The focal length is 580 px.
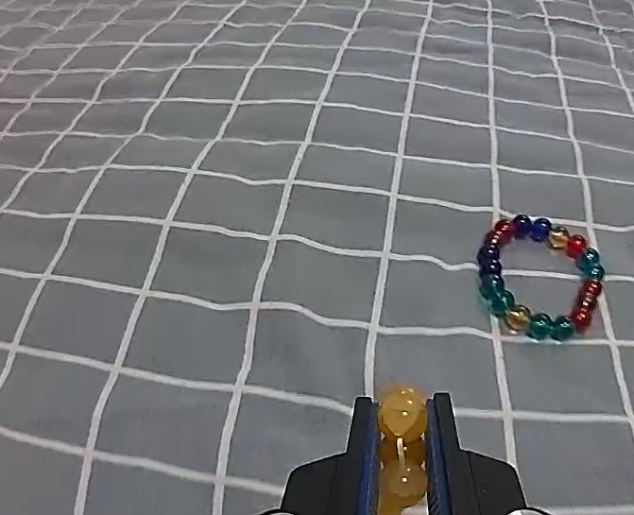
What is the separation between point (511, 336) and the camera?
0.717 feet

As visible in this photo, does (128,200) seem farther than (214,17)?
No

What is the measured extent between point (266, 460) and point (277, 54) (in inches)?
10.84

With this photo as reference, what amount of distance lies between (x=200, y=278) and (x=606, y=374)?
168mm

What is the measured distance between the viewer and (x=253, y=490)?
0.180 m

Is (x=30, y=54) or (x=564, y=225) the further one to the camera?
(x=30, y=54)

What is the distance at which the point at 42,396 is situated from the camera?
7.94 inches

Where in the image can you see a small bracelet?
(398,474)

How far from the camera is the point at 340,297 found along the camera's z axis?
23.3cm

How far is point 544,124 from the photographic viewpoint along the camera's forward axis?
32.2 cm

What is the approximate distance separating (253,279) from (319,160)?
0.083 m

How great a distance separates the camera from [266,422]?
19.6 centimetres

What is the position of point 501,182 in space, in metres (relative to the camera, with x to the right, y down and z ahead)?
(0.092, -0.038, 0.283)

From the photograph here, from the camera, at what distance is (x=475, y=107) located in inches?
13.00

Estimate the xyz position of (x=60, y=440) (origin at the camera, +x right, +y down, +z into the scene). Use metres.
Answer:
(-0.095, 0.064, 0.190)

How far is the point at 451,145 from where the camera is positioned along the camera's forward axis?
303mm

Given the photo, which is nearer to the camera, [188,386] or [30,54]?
[188,386]

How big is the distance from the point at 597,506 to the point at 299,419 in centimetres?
10.8
